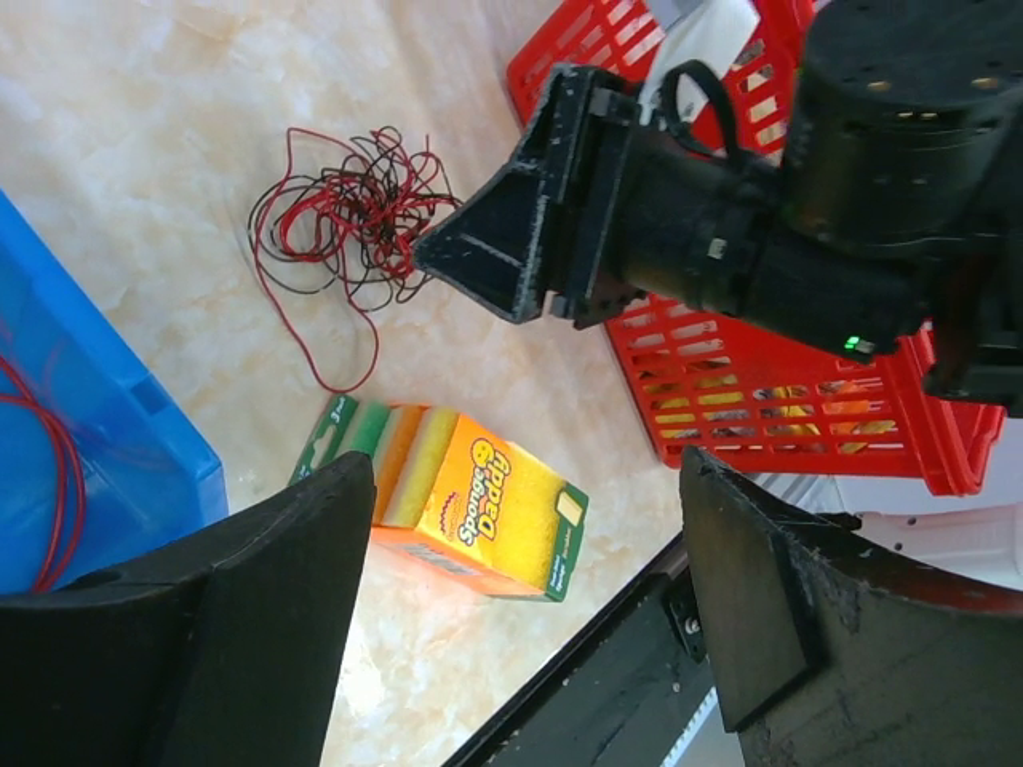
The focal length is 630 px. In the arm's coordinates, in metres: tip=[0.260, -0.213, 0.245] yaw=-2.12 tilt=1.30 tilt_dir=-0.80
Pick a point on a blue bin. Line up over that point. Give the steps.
Blue bin: pixel (154, 475)
Where the gripper would land: (221, 533)
Offset right in the image ~ -0.049 m
Offset up in the image ~ 0.012 m
Image right, in the arm's axes = (cos(yaw), sin(yaw)) = (cos(-2.12), sin(-2.12)) = (-0.522, -0.853)
Image up, in the arm's axes = (-sin(yaw), cos(yaw)) = (0.853, -0.522)
Move = offset right * image right + offset up * image up = -0.049 * (-0.522, -0.853) + 0.012 * (0.853, -0.522) = (0.036, 0.036) m
Target = tip + move = (0.260, -0.213) + (0.036, 0.036) = (0.296, -0.177) m
Length of the move = sqrt(0.036**2 + 0.036**2) = 0.051 m
Lined up before moving (within 0.02 m)? 0.051 >= 0.02, so no
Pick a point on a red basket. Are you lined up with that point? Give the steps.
Red basket: pixel (720, 384)
Where the gripper would land: (221, 533)
Offset right in the image ~ 0.329 m
Offset up in the image ~ 0.131 m
Image right, in the arm's axes = (cos(yaw), sin(yaw)) = (cos(-2.12), sin(-2.12)) = (-0.522, -0.853)
Image up, in the arm's axes = (-sin(yaw), cos(yaw)) = (0.853, -0.522)
Move = offset right * image right + offset up * image up = 0.329 * (-0.522, -0.853) + 0.131 * (0.853, -0.522) = (-0.060, -0.349) m
Target = tip + move = (0.260, -0.213) + (-0.060, -0.349) = (0.200, -0.562) m
Length of the move = sqrt((-0.060)**2 + (-0.349)**2) = 0.354 m
Lined up (within 0.02 m)? 0.354 >= 0.02, so no
